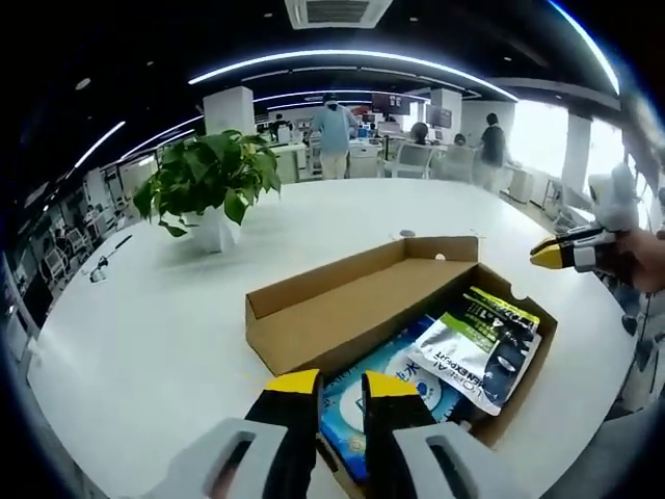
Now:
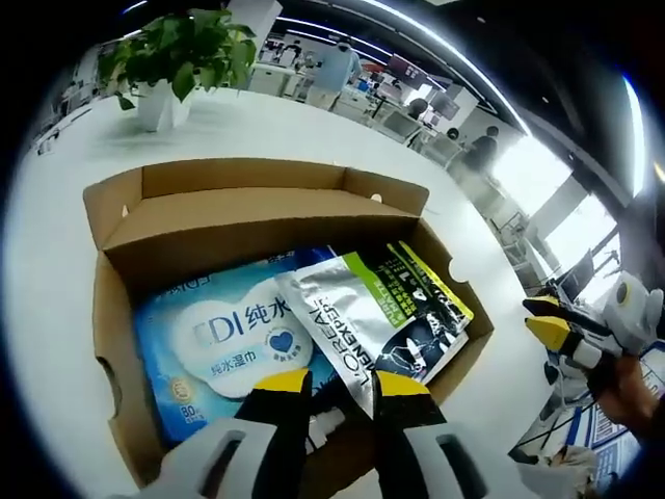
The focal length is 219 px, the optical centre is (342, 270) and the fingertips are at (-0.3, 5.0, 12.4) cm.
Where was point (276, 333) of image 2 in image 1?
[415, 385]
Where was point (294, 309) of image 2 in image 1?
[424, 366]
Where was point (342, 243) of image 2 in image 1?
[434, 307]
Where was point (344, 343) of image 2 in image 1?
[460, 375]
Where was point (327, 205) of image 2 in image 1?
[412, 285]
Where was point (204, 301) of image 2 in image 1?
[358, 383]
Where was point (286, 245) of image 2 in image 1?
[401, 327]
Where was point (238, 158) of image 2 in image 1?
[317, 268]
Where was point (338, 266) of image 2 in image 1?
[439, 327]
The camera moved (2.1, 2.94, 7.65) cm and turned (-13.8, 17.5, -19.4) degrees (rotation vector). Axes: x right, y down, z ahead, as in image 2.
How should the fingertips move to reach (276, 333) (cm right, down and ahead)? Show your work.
Match in image 1: (415, 385)
Lens distortion: too large to triangulate
Depth ~ 13.9 cm
Right of the camera ~ -4.4 cm
Down from the camera ~ 4.2 cm
From the fingertips = (right, down, depth) - fingertips = (-4.4, 4.2, 13.9) - (-0.3, 5.0, 12.4) = (-4.1, -0.8, 1.5) cm
Between the fingers? maybe
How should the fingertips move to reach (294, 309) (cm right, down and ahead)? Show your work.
Match in image 1: (424, 366)
Lens distortion: too large to triangulate
Depth ~ 13.6 cm
Right of the camera = (x - centre x) * depth / focal length = (294 - 342) * 13.6 / 219 = -3.0 cm
Down from the camera = (y - centre y) * depth / focal length = (309 - 270) * 13.6 / 219 = 2.4 cm
From the fingertips = (right, down, depth) - fingertips = (-3.0, 2.4, 13.6) - (-0.3, 5.0, 12.4) = (-2.7, -2.6, 1.2) cm
Between the fingers? no
